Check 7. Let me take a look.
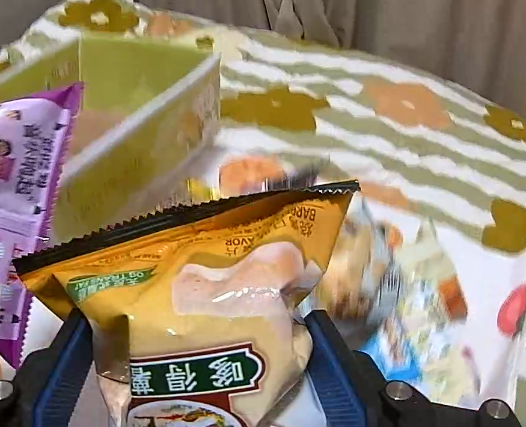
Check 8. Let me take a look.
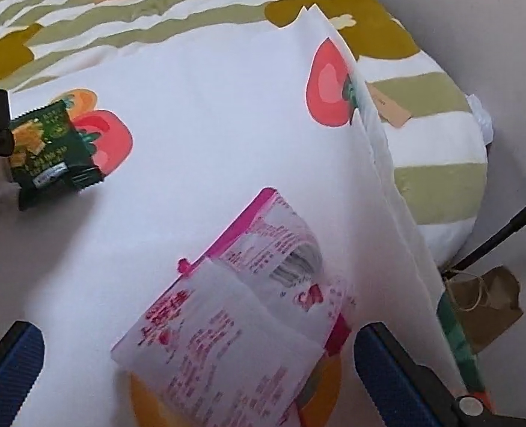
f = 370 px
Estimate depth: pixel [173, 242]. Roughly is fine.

169 mm

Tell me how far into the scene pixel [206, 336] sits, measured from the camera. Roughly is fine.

109 mm

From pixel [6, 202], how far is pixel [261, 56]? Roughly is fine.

189 mm

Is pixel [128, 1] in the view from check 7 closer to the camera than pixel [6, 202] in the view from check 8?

no

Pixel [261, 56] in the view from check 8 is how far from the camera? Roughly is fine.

241 mm

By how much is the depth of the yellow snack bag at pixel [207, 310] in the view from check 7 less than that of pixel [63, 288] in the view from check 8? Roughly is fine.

64 mm

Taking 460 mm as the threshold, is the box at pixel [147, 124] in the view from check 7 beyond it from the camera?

no

